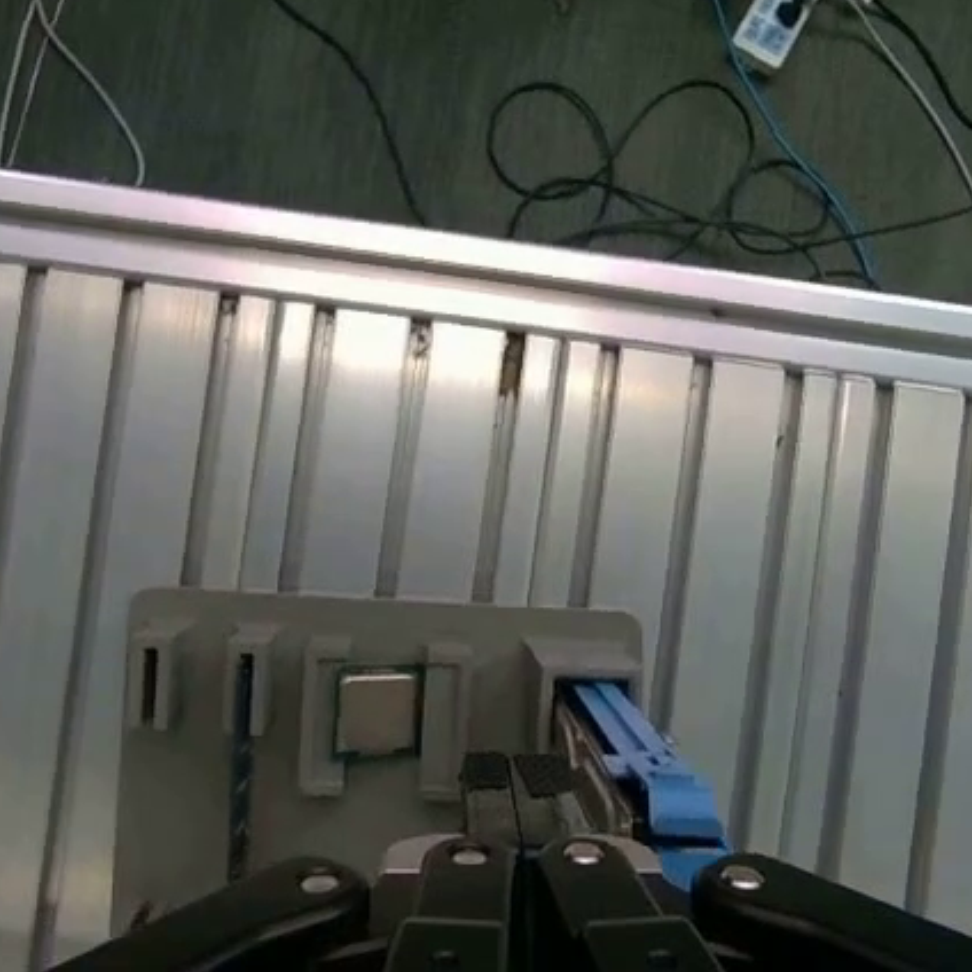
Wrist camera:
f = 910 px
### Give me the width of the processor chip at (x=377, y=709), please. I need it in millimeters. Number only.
31

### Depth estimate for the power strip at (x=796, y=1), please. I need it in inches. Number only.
48.3

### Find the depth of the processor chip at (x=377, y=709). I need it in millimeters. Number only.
356

